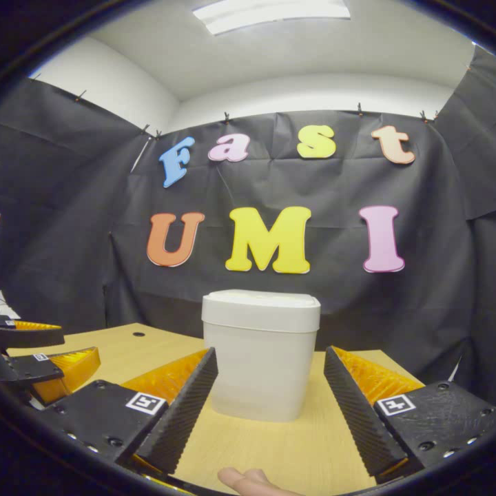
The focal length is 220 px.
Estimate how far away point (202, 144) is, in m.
1.117
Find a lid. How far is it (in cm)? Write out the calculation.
Position in the image: (280, 312)
Endpoints: (202, 306), (319, 315)
Apparent span = sqrt((319 - 202)^2 + (315 - 306)^2) = 117 px
True span ≈ 19.2 cm
Distance = focal length * true span / apparent span = 220 * 19.2 / 117 = 36.1 cm
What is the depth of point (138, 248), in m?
1.006
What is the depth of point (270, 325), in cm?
32.7
